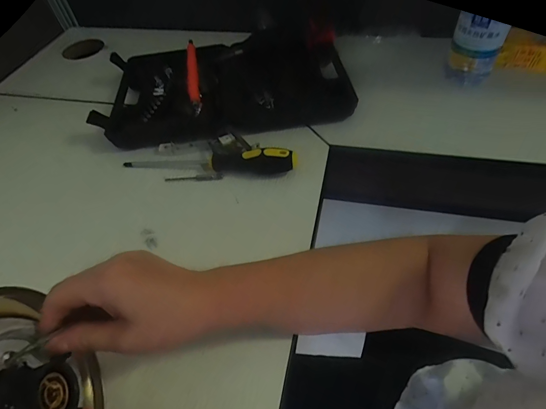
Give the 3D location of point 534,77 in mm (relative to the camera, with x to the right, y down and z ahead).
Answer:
(370, -180, 481)

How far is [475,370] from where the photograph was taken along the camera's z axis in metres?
0.436

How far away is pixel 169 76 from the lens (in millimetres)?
541

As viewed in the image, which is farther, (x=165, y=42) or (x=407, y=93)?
(x=165, y=42)

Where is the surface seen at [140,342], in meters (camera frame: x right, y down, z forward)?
(-0.086, 0.089, 0.220)

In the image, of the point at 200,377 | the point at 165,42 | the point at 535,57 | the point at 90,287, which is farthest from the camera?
the point at 165,42

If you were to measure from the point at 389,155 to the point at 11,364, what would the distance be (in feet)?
1.345

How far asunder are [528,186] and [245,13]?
1.865 ft

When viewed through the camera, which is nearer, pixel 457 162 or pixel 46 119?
pixel 457 162

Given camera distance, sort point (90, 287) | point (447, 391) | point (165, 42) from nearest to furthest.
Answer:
1. point (90, 287)
2. point (447, 391)
3. point (165, 42)

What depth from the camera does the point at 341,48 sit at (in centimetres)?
58.1

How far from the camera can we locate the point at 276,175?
1.334 ft

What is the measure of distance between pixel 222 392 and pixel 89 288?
0.455 ft

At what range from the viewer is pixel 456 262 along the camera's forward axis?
0.934 feet

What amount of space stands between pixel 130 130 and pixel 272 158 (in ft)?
0.677

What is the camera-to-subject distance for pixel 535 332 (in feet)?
0.749

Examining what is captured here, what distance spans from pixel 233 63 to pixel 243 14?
0.211 metres

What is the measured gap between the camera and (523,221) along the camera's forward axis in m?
0.512

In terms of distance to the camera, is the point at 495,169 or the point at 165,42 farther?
the point at 165,42

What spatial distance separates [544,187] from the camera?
438 mm

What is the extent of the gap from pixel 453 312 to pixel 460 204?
27.8cm

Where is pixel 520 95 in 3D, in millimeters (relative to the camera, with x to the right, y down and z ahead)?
(340, -150, 467)

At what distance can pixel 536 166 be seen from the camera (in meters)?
0.399
